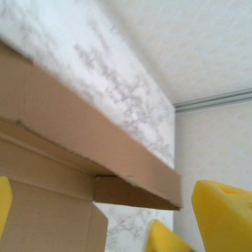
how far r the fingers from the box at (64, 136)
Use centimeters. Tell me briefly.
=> About 4.9 cm from the box at (64, 136).
